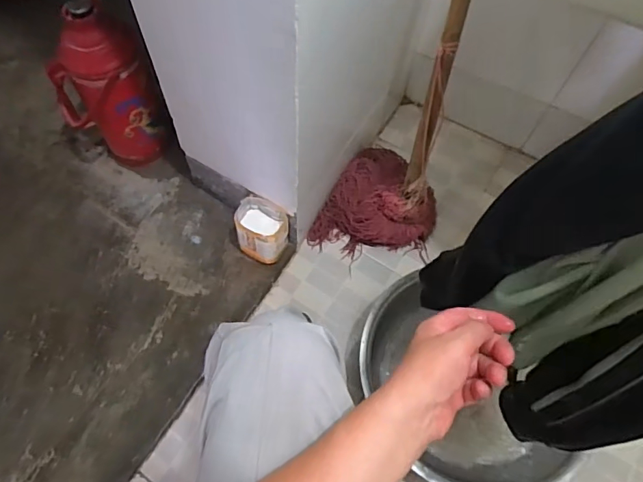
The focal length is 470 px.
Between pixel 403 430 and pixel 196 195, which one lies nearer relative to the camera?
pixel 403 430

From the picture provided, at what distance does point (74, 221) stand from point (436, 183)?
33.70 inches

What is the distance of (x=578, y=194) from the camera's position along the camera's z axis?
0.390 m

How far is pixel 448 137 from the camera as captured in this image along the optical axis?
3.871ft

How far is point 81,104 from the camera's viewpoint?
0.974 m

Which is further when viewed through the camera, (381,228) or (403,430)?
(381,228)

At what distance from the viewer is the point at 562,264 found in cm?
44.6

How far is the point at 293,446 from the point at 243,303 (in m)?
0.596

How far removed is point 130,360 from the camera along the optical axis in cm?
90.1

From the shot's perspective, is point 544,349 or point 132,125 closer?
point 544,349

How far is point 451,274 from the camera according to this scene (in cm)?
55.3

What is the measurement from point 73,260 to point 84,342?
0.605 feet

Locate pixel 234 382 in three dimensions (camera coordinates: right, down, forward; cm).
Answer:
(-7.6, 12.2, 40.3)

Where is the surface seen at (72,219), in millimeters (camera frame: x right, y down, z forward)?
(-556, -49, 999)

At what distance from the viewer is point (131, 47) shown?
2.797 feet

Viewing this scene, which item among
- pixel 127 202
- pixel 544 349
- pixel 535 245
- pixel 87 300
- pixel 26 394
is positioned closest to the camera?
pixel 535 245

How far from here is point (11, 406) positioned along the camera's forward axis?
2.761ft

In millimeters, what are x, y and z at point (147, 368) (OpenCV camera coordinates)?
(-341, 250, 893)

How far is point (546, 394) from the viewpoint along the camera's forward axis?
61.1cm

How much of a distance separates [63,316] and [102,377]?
16.0cm

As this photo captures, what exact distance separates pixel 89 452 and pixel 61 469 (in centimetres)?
5.6

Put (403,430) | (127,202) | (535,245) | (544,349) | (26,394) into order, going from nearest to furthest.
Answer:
1. (403,430)
2. (535,245)
3. (544,349)
4. (26,394)
5. (127,202)

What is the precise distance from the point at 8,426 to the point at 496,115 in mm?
1212
